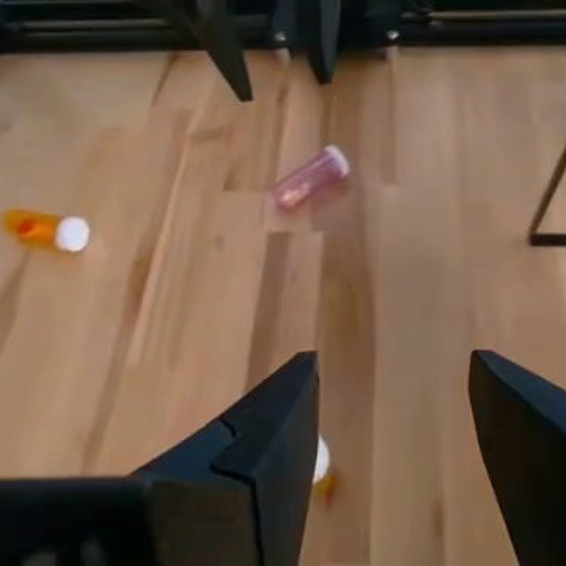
After a 180-degree roll of the camera about its lens axis, is the yellow-orange bottle located at (x=46, y=230) pictured to the right or left of the pink bottle located at (x=329, y=167)?
Right.
Rotate the picture so its right edge becomes the top. Is the pink bottle located at (x=329, y=167) now below or above the yellow-orange bottle located at (x=46, y=230)?
Above.
